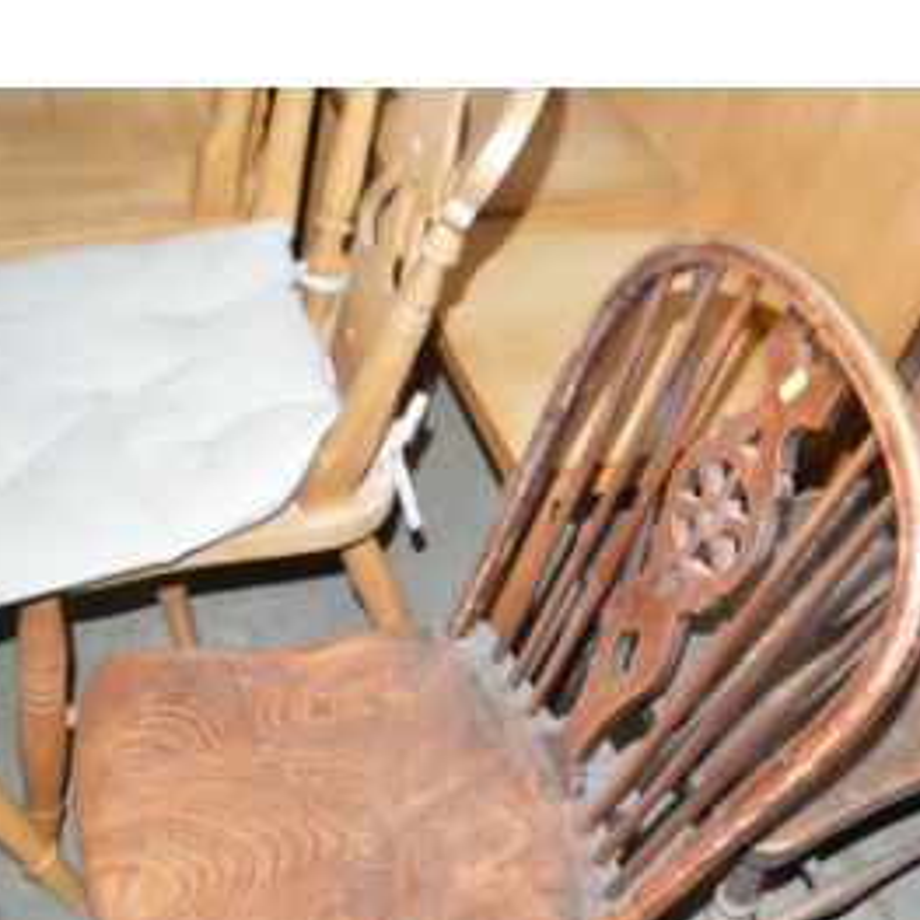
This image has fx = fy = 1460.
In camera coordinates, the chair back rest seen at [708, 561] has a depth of 33.8 inches.
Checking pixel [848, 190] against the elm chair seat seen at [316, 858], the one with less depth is the elm chair seat seen at [316, 858].
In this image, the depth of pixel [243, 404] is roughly 46.2 inches.
